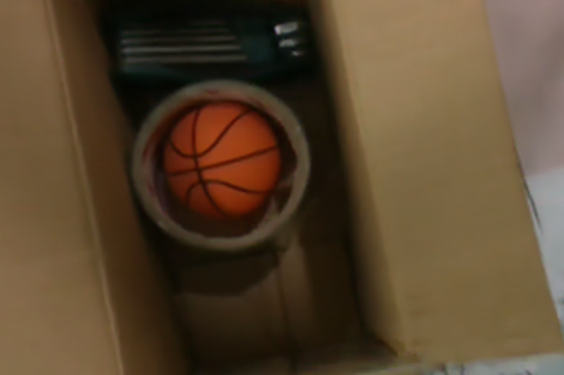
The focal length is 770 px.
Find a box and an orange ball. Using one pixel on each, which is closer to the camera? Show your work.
Box: at (76, 357), depth: about 28.1 cm
Orange ball: at (222, 151), depth: about 38.1 cm
Comparison: 28.1 < 38.1
Answer: box
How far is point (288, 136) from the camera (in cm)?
38.2
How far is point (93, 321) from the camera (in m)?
0.28
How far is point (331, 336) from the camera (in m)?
0.43
